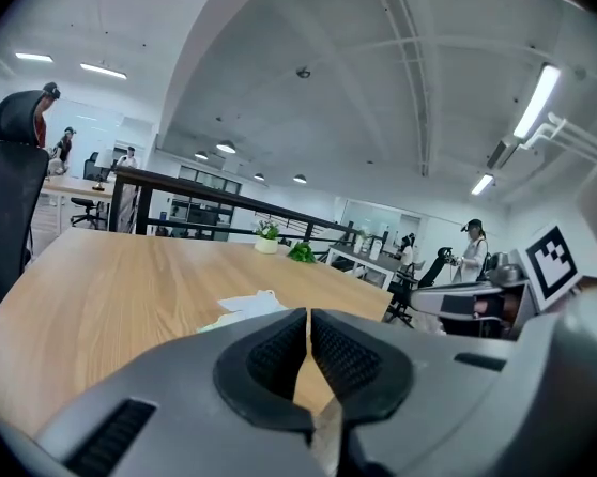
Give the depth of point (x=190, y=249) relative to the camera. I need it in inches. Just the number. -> 23.7
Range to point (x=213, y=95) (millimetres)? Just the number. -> 2812
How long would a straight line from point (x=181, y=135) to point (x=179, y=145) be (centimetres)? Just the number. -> 39.8
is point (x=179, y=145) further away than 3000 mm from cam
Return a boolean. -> true
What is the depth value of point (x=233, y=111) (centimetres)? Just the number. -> 343.2
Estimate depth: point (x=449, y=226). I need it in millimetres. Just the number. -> 3772
